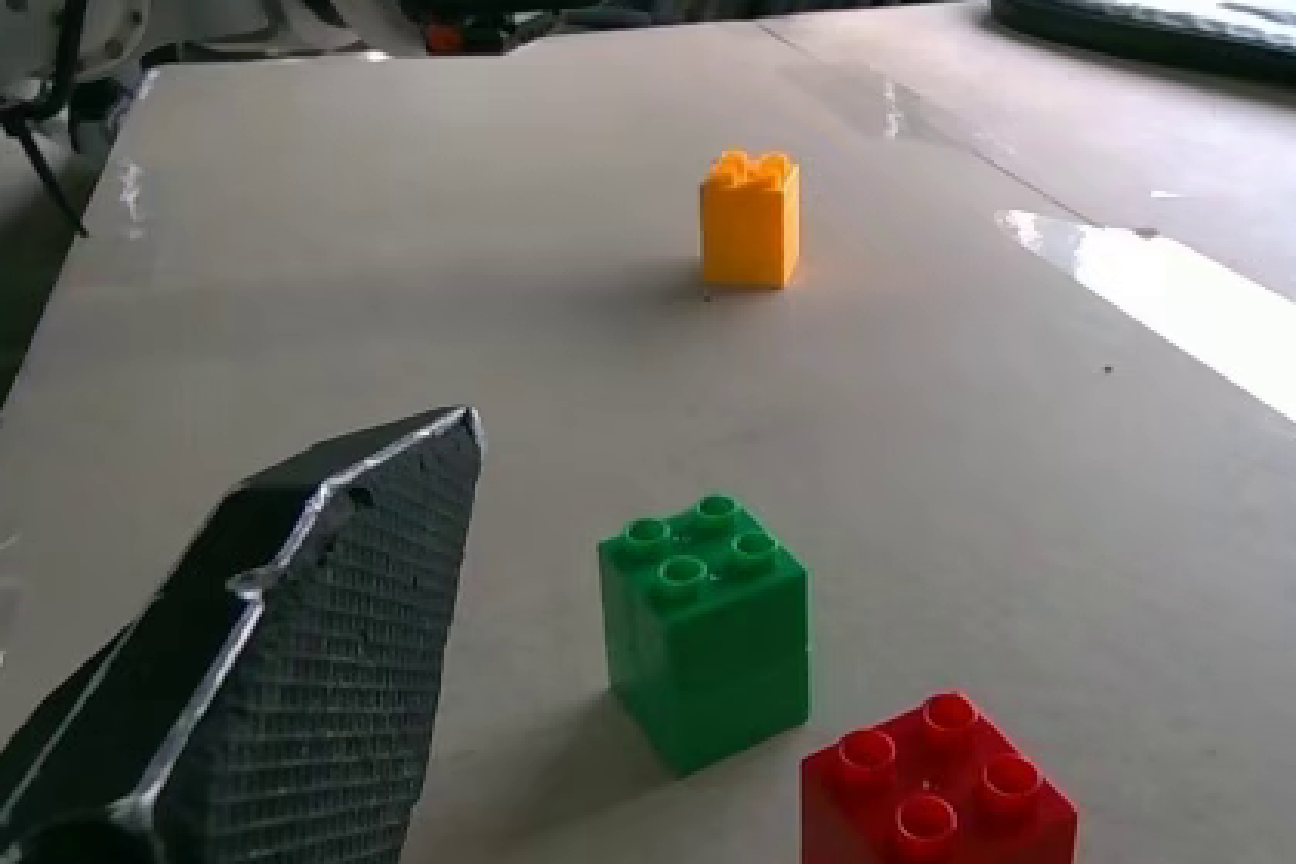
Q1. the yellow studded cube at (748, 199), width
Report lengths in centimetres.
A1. 3.3 cm

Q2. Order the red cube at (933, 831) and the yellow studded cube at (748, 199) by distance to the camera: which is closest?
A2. the red cube

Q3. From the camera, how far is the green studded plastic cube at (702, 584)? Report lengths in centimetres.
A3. 22.1 cm

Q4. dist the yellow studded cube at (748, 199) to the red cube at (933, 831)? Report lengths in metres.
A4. 0.268 m

